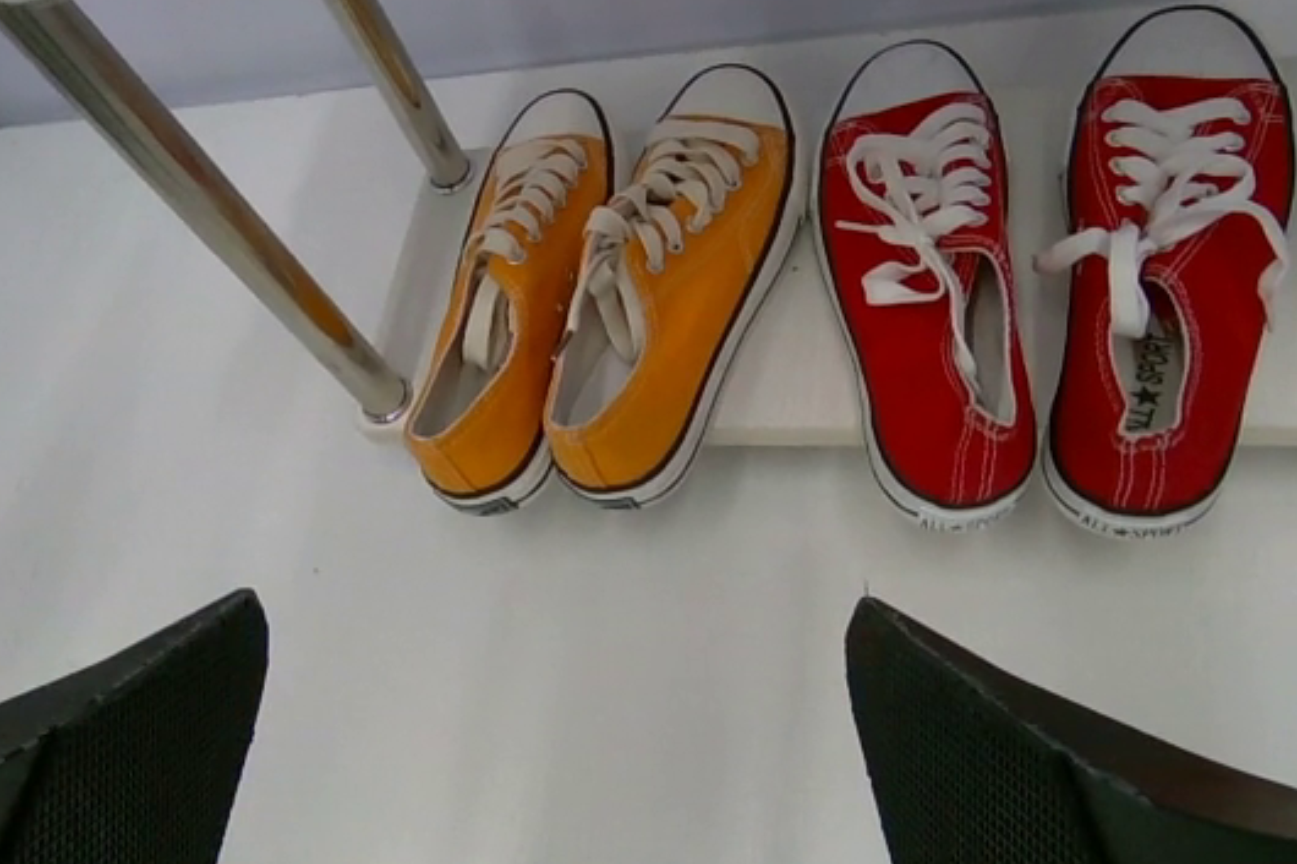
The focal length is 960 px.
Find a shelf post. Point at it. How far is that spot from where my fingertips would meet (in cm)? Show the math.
Where the fingertips would meet: pixel (553, 604), depth ≈ 14.9 cm
Shelf post: pixel (59, 37), depth ≈ 30.3 cm
Ahead = object depth - fingertip depth = 30.3 - 14.9 = 15.4 cm
Right of the fingertips ≈ -16.1 cm
Down from the fingertips ≈ -16.2 cm
Distance = sqrt(ahead^2 + right^2 + down^2) = sqrt(15.4^2 + (-16.1)^2 + (-16.2)^2) = 27.5 cm
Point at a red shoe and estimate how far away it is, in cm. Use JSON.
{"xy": [1185, 148], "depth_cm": 37.7}
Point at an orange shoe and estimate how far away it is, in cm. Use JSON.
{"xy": [473, 434], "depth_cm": 40.9}
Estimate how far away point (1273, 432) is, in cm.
37.1
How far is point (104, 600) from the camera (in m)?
0.605
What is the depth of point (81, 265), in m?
0.763
